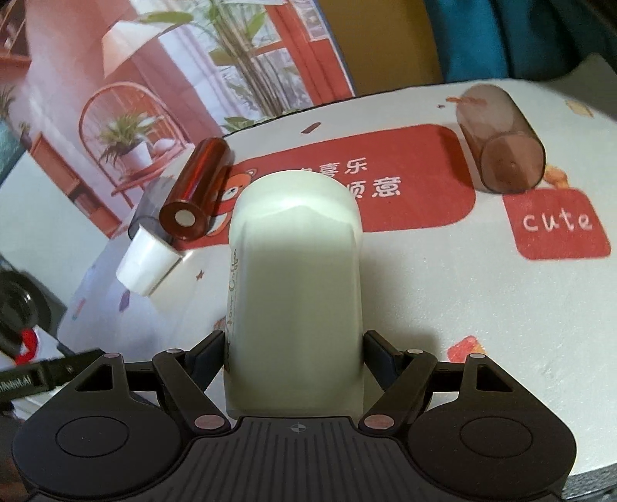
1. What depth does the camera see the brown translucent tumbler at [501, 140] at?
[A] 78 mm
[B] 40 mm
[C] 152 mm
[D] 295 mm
[C] 152 mm
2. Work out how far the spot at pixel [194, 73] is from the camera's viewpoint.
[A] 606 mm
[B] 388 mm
[A] 606 mm
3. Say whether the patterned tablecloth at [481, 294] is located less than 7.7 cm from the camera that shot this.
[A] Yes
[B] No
[B] No
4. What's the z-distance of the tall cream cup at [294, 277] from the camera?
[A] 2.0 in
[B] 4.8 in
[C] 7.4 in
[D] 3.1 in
[B] 4.8 in
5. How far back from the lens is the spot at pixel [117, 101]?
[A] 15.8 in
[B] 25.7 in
[B] 25.7 in
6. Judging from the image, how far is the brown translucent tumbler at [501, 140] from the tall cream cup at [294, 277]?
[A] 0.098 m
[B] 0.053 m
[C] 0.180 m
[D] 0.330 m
[C] 0.180 m
